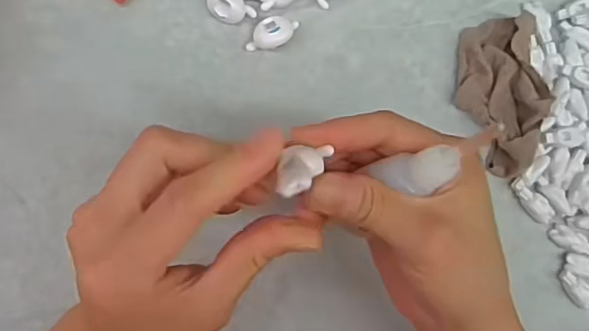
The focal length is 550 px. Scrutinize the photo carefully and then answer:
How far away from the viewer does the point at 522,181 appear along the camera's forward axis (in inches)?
13.93

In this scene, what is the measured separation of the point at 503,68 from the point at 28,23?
287mm

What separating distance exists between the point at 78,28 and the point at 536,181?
0.299 m

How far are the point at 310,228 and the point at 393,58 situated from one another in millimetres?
171

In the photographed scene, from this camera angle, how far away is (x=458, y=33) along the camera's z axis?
14.14 inches

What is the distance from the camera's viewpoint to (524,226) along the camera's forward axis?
358 mm

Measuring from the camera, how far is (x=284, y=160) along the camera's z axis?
0.216 meters

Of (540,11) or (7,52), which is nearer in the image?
(7,52)

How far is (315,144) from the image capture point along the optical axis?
0.750ft

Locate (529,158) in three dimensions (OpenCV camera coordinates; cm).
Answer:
(14.2, -0.5, 33.9)

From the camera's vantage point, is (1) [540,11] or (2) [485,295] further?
(1) [540,11]

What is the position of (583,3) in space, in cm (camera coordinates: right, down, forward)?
(18.9, -10.7, 36.5)

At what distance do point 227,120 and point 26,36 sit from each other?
0.418ft

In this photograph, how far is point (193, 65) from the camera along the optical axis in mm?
326

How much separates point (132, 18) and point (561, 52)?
27.4 centimetres

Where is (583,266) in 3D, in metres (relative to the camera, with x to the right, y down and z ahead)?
(0.182, 0.063, 0.357)

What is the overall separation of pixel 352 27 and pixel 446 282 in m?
0.181

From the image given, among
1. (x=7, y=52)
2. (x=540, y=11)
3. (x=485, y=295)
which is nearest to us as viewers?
(x=485, y=295)

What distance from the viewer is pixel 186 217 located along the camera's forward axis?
0.621ft

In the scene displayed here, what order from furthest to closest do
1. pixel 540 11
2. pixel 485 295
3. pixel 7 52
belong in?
pixel 540 11 → pixel 7 52 → pixel 485 295

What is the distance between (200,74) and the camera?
32.5 centimetres

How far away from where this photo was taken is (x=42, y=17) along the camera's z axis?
0.312m
